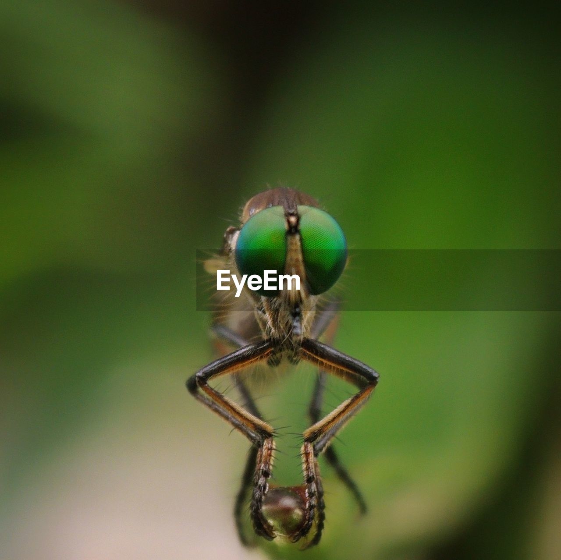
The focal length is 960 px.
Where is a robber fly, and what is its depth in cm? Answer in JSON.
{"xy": [279, 339], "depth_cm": 2.8}
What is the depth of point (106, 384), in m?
0.031
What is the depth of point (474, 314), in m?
0.030
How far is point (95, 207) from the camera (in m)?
0.037
